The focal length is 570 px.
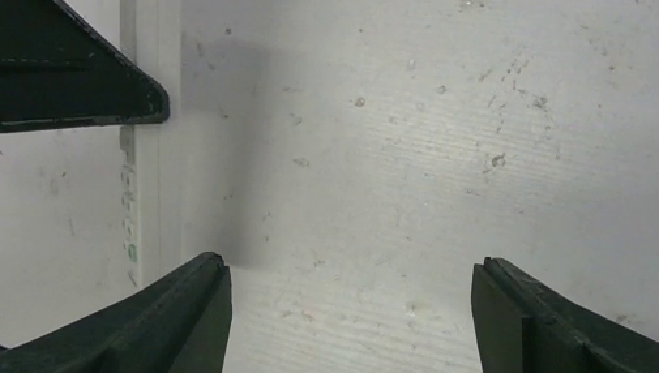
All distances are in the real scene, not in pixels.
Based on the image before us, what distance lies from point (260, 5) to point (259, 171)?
0.095 m

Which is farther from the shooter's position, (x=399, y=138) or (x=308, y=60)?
(x=308, y=60)

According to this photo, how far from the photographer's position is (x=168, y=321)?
10.3 cm

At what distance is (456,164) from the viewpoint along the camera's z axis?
0.276 m

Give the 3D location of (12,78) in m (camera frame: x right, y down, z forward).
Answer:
(-0.113, -0.039, 0.209)

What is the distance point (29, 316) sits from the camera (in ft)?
1.215

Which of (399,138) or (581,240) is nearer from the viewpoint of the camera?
(581,240)

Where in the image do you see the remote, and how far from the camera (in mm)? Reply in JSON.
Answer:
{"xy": [149, 163], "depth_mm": 250}

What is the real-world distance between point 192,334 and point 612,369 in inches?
3.15

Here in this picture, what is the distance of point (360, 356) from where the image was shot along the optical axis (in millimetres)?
286

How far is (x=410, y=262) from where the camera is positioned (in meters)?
0.281

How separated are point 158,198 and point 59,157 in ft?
0.505

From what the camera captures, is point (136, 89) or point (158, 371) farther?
point (136, 89)

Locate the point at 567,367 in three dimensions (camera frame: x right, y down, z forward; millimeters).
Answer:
(35, 27, 82)

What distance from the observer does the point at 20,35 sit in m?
0.209

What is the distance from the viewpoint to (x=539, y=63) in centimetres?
26.6

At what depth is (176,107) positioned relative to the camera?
0.253m

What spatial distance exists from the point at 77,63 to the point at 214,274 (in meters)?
0.129
